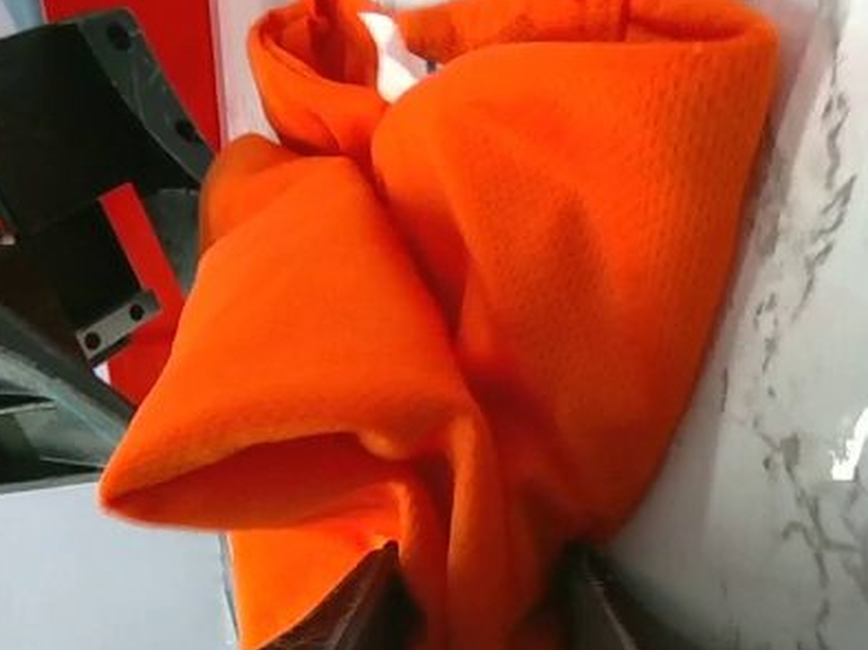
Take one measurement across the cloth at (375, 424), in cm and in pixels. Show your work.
True span ≈ 7.4 cm
Opposite edges: (159, 383), (652, 477)
Span in pixels = √((652 − 159)² + (477 − 383)²) = 502 px
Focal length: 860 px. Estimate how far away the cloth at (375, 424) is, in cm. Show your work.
Distance from the camera = focal length × true span ÷ span in pixels = 860 × 7.4 ÷ 502 = 12.7 cm
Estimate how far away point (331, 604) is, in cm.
11.6
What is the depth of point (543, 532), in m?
0.131
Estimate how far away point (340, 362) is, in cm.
11.8
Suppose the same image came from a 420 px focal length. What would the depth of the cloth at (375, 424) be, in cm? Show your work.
Distance from the camera = focal length × true span ÷ span in pixels = 420 × 7.4 ÷ 502 = 6.2 cm
